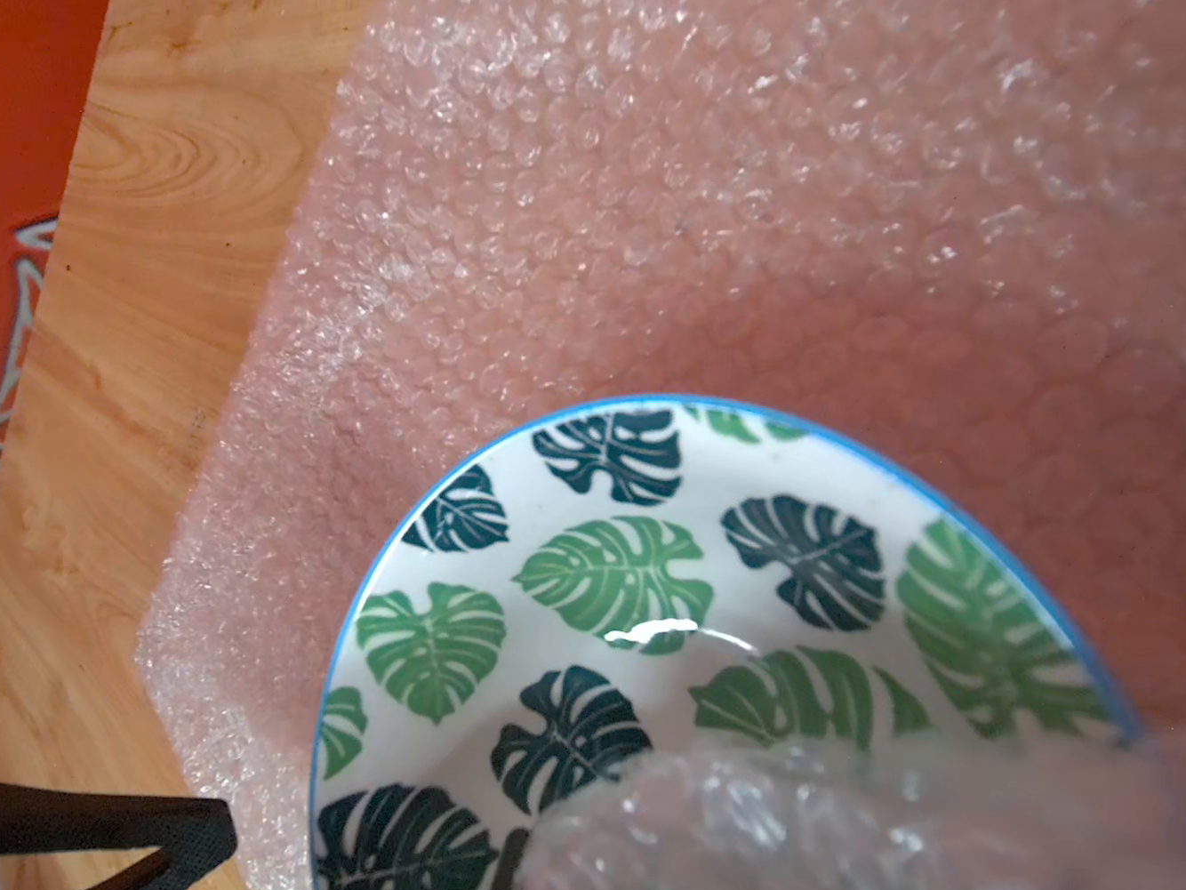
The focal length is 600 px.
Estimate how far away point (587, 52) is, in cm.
16.2
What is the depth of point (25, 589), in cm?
36.1
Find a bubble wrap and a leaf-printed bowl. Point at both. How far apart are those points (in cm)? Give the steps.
Bubble wrap: pixel (1033, 237), depth ≈ 10.6 cm
Leaf-printed bowl: pixel (671, 567), depth ≈ 12.5 cm
Gap across the image ≈ 8.3 cm
Depth gap = 12.5 − 10.6 = 1.9 cm
Straight-line distance = √(gap across the image² + depth gap²) = √(8.3² + 1.9²) = 8.5 cm
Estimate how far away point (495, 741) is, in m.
0.142
